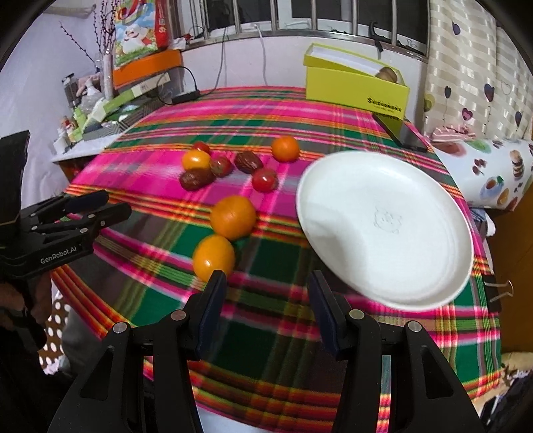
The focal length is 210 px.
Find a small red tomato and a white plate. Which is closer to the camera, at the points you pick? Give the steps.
Small red tomato: at (265, 178), depth ~ 20.8 cm
White plate: at (380, 223), depth ~ 17.6 cm
Compare the depths: 17.6 < 20.8
Closer: white plate
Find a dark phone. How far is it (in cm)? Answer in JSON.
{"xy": [400, 133], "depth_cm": 31.0}
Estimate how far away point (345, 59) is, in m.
0.423
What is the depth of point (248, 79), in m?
0.643
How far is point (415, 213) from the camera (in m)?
0.180
